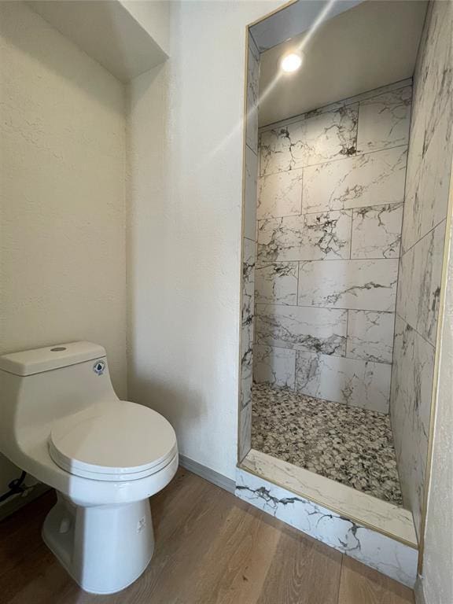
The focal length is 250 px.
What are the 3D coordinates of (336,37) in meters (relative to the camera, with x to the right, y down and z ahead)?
(0.57, -1.38, 1.29)

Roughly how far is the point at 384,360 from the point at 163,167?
6.17 feet

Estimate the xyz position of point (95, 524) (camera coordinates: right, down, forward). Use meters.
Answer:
(-0.42, 0.71, 0.79)

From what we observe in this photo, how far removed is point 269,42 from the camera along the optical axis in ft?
3.49

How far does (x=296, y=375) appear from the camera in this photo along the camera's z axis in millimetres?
2092

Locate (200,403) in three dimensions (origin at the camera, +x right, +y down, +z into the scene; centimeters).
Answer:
(-13, 51, 125)

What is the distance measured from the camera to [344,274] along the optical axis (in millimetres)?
1863

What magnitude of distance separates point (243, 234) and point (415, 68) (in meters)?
1.57

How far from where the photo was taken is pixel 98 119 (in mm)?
1282

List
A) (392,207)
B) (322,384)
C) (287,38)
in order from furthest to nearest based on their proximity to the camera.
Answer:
(322,384)
(392,207)
(287,38)

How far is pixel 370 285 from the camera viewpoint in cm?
177

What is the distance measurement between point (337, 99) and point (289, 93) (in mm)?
361

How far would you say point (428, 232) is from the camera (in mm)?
903

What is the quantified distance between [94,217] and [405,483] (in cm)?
189

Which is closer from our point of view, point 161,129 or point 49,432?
point 49,432

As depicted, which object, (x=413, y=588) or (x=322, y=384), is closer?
(x=413, y=588)

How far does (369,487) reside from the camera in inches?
44.9

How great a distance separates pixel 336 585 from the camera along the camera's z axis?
2.70 feet

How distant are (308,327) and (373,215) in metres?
0.93

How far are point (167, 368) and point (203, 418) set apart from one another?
316mm

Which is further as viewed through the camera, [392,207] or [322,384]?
[322,384]

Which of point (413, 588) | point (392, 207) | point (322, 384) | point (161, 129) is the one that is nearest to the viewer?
point (413, 588)

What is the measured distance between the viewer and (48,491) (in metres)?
1.17
